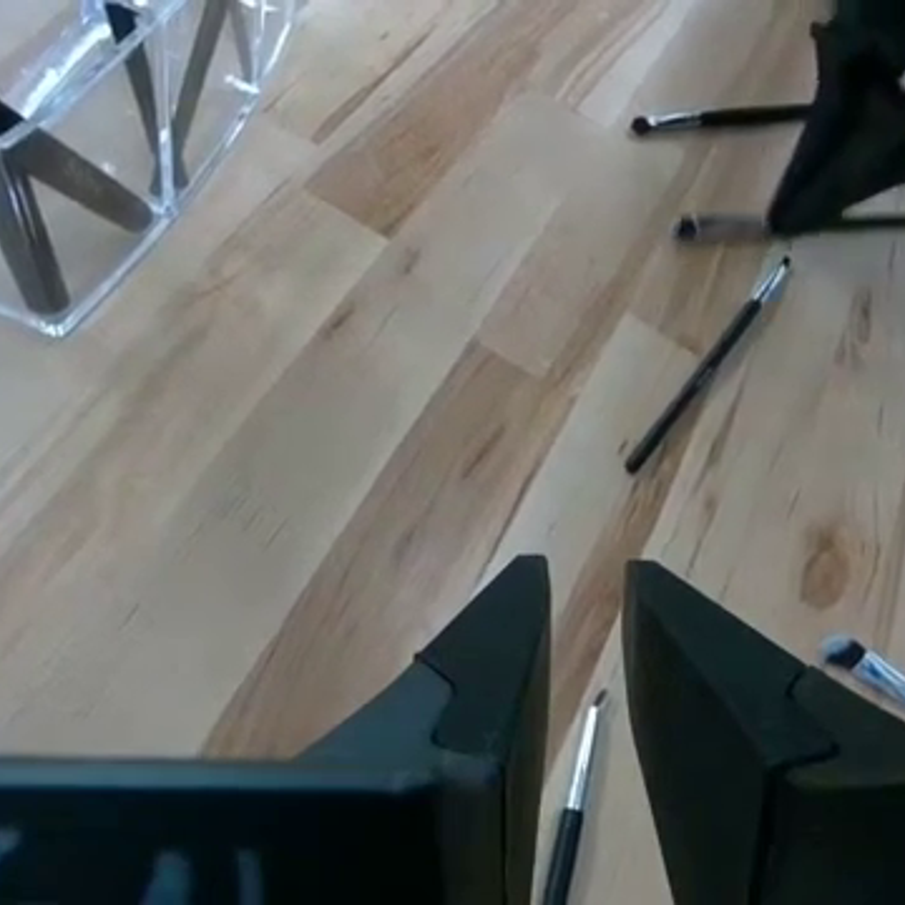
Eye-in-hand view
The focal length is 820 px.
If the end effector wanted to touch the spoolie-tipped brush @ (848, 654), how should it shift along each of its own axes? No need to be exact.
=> 10cm to the right, 10cm down and 14cm forward.
